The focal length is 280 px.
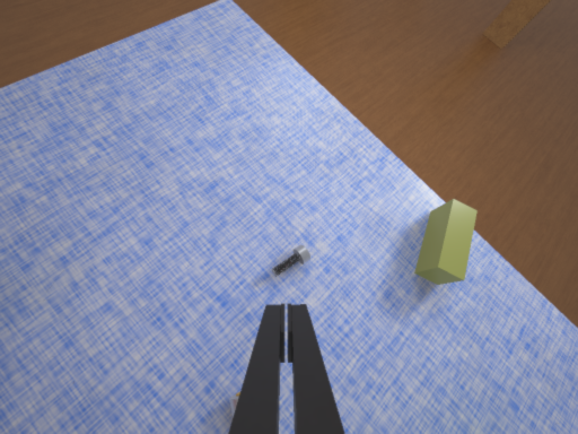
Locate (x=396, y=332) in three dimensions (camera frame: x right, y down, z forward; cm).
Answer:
(9.1, 9.8, 23.6)

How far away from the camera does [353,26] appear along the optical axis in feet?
5.227

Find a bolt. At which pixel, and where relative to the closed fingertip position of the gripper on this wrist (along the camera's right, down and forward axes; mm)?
[291, 260], offset (4, -12, 97)

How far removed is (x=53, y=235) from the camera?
0.212 meters

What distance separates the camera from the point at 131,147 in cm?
24.8

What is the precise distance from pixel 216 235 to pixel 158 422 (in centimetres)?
13.3

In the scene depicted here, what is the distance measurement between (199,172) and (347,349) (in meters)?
0.197

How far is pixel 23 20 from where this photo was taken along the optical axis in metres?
1.199

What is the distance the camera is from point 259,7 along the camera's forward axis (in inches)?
59.11

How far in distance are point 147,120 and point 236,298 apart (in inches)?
7.24

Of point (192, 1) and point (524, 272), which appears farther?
point (192, 1)

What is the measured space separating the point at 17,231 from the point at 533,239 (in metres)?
1.747

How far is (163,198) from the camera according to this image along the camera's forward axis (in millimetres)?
238

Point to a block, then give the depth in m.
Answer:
[446,243], 0.237 m

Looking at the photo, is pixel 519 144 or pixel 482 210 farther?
pixel 519 144

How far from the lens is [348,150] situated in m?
0.291

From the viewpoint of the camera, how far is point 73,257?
0.210 meters

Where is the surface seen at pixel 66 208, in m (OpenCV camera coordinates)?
(-0.177, -0.007, 0.220)

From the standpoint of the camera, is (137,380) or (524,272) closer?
(137,380)
